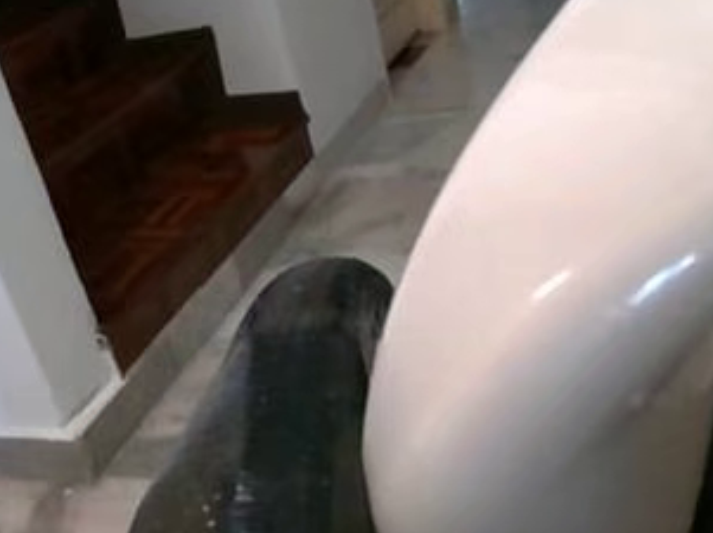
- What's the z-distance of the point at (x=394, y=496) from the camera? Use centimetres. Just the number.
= 5.8
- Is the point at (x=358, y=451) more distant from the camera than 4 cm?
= Yep
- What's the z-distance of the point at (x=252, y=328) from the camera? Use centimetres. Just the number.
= 7.6
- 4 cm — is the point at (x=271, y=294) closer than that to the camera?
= Nope
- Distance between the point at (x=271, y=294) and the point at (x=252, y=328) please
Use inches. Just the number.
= 0.3
